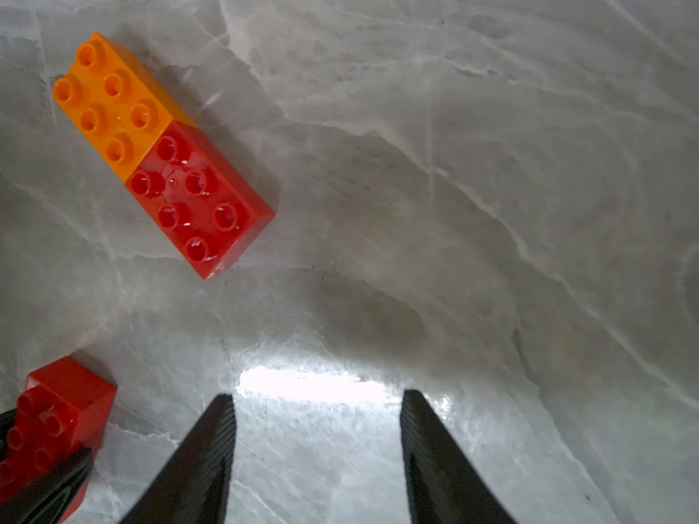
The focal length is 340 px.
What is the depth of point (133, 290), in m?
0.158
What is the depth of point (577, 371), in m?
0.118
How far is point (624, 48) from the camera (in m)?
0.111
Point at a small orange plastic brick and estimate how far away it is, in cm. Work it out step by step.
Location: (113, 99)
Edge pixels: (76, 56), (152, 145)
Size in pixels = √((152 - 76)² + (145 - 56)²) = 117 px
Physical size ≈ 4.5 cm
Distance = focal length × physical size / size in pixels = 340 × 4.5 / 117 = 13.1 cm
